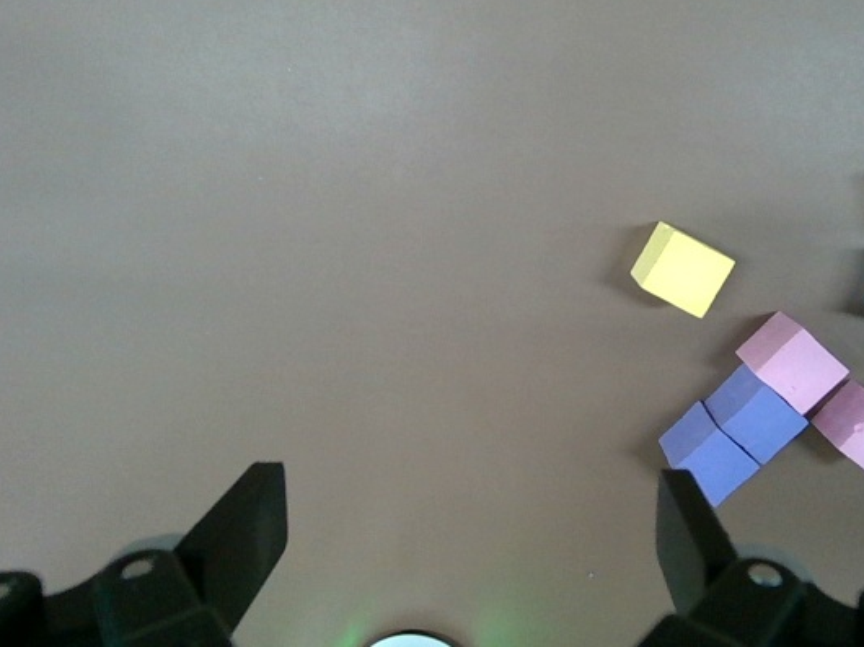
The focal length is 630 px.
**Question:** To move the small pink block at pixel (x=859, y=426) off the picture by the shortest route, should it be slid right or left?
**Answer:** Right.

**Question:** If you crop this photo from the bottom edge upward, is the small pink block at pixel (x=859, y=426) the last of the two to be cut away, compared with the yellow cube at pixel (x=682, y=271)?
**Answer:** No.

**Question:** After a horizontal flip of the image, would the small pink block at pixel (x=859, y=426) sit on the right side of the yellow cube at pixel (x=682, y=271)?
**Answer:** No.

